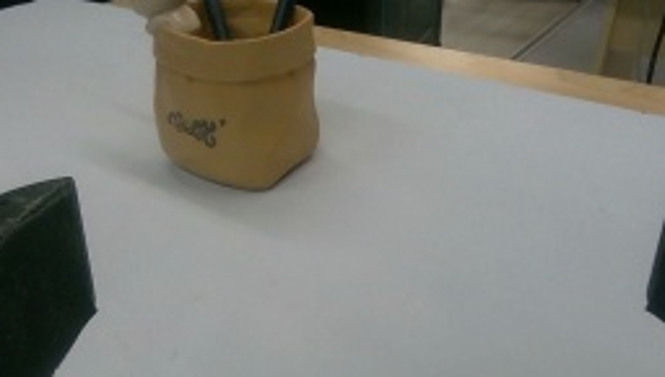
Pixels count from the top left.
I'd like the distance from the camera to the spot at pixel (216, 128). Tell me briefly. 10.5 inches, roughly.
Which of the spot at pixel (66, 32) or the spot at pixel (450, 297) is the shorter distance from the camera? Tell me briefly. The spot at pixel (450, 297).
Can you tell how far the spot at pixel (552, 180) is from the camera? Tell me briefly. About 11.2 inches from the camera.
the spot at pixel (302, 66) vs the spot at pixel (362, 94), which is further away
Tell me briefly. The spot at pixel (362, 94), I'd say.
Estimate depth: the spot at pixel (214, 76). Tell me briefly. 9.9 inches or so.
